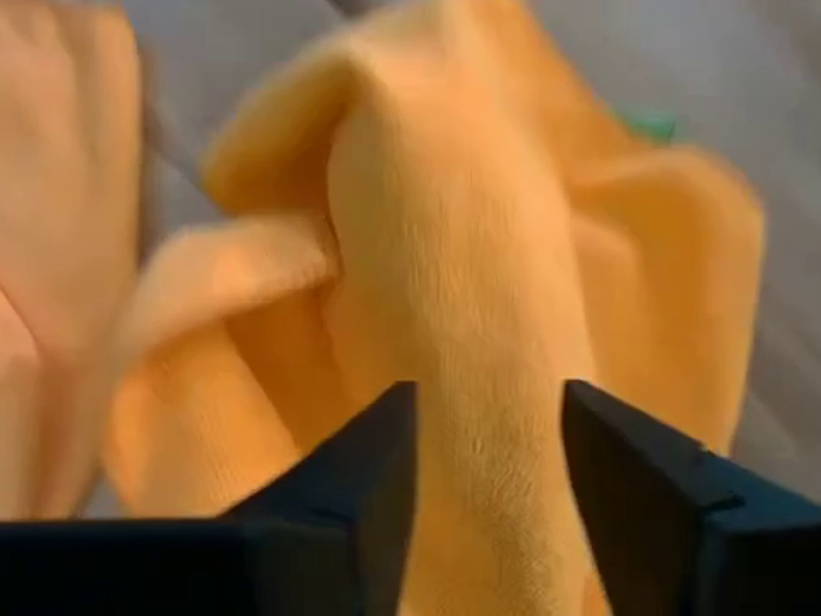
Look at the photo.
Question: Is the orange microfiber towel at 14,139 higher or lower than the gripper's aim point in the wrist camera, and by what distance?
Answer: up: 1.7 inches

Question: Is the gripper going to be short of the orange microfiber towel at 14,139 even after moving 7.2 inches in the direction it points?
Answer: no

Question: Required end-effector translation to the cloth at 471,247?
Answer: left: 0.1 inches, up: 0.7 inches and forward: 2.2 inches

Question: Left or right of the gripper: the orange microfiber towel at 14,139?
Answer: left

